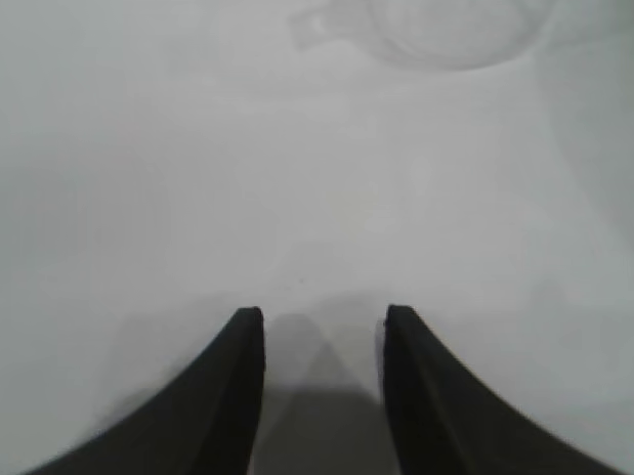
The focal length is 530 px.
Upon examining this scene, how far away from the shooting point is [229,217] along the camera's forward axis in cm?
16.1

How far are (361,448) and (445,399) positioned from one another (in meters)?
0.057

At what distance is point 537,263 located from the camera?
0.149 metres

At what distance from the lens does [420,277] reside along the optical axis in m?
0.149

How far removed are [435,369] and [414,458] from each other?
0.058 ft

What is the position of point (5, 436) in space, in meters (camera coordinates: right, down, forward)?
(-0.079, 0.051, 0.138)

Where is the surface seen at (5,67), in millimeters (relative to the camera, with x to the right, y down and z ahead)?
(-111, -61, 191)

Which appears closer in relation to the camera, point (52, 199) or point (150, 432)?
point (150, 432)

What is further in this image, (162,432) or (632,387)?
(632,387)

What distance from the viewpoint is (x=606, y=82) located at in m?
0.174

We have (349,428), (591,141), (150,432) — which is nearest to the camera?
(150,432)

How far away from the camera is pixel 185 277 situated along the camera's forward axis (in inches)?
6.04

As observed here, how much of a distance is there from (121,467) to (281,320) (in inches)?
3.29

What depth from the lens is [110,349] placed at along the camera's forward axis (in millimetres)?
146

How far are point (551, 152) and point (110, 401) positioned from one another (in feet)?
0.481

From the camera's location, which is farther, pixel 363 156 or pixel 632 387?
pixel 363 156

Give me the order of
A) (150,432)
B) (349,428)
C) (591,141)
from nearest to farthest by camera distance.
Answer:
(150,432) < (349,428) < (591,141)

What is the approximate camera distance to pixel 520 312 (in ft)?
0.472

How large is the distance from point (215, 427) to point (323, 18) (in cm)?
15.9

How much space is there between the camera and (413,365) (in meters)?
0.095

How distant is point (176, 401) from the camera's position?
8.3 cm

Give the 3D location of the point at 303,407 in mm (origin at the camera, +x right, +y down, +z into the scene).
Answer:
(-3, 44, 137)

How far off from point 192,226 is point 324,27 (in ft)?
0.292
